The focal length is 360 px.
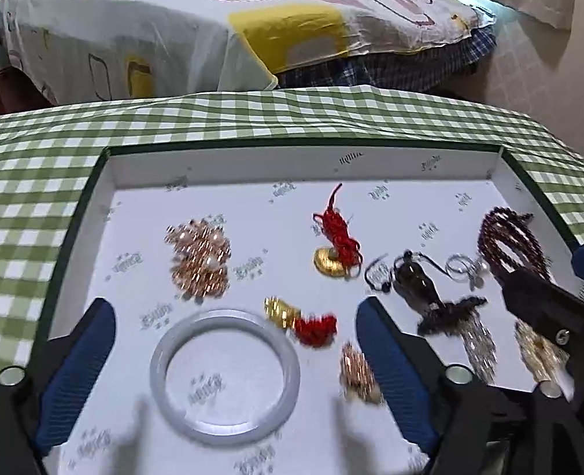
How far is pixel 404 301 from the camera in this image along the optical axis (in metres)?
0.20

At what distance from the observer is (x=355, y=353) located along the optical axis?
173 millimetres

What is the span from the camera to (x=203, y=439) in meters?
0.14

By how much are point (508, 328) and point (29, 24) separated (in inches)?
56.55

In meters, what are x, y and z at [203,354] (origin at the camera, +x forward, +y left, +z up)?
(0.167, 0.042, -0.059)

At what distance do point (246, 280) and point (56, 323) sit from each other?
0.11m

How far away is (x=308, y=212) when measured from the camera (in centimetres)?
24.3

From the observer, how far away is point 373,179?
0.28 m

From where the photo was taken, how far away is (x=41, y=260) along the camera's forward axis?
19.0 cm

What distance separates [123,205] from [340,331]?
0.549 feet

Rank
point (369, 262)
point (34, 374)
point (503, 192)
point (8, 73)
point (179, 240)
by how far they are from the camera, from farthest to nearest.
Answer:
point (8, 73) → point (503, 192) → point (369, 262) → point (179, 240) → point (34, 374)

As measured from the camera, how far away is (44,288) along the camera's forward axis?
17.7 centimetres

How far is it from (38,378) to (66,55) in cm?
94.6

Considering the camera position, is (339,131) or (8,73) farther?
(8,73)

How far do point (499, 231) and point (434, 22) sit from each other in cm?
89.8

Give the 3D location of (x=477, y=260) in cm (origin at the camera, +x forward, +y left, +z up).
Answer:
(23.0, -13.3, -1.8)

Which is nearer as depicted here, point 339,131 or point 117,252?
point 117,252

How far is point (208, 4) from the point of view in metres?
0.43

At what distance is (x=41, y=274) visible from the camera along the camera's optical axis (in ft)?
0.60

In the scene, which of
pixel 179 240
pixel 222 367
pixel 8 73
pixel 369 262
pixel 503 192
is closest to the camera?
pixel 222 367

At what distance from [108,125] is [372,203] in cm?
25.3

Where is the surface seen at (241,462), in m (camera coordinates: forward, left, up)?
(0.134, 0.018, -0.100)

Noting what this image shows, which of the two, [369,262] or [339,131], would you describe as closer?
[369,262]
